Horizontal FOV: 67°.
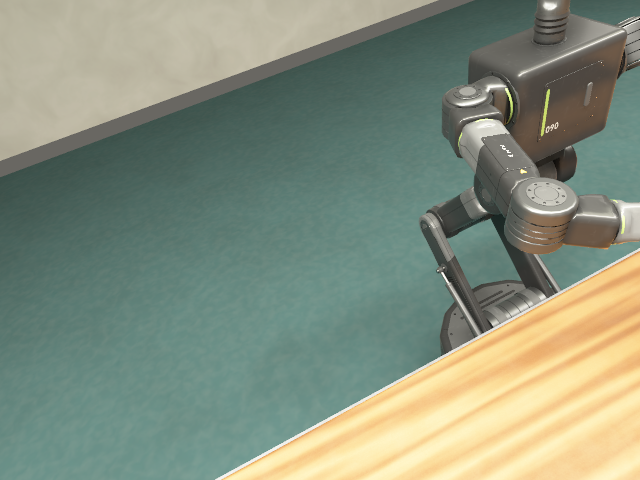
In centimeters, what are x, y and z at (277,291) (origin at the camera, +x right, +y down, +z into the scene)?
(-21.2, 25.7, 239.7)

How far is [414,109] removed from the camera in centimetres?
357.5

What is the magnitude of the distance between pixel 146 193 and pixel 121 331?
4.345 feet

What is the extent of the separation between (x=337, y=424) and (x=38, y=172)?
13.642ft

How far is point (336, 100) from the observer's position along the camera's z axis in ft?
13.061

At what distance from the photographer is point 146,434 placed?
1926 mm

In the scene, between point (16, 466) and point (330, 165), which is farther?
point (330, 165)

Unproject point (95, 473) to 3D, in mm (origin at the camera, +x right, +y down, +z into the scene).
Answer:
(-862, 896, 1841)

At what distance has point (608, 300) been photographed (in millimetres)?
963

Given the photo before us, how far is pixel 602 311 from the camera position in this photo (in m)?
0.947

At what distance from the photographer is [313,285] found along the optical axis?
7.798 ft

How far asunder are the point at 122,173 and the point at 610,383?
144.21 inches

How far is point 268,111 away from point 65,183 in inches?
68.56

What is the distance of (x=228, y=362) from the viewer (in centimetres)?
211.9

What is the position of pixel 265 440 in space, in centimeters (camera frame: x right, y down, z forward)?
(-20.5, 75.2, 180.1)

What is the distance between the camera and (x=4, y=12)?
155.32 inches

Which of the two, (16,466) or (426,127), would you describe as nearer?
(16,466)

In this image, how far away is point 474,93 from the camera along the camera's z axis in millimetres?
959

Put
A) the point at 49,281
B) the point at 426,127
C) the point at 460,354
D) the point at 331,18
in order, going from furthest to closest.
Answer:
the point at 331,18
the point at 426,127
the point at 49,281
the point at 460,354

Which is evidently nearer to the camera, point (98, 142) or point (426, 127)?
point (426, 127)

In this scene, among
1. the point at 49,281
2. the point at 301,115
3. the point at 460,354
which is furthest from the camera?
the point at 301,115

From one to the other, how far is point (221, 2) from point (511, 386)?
4.666 metres

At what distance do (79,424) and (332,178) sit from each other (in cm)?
192.4
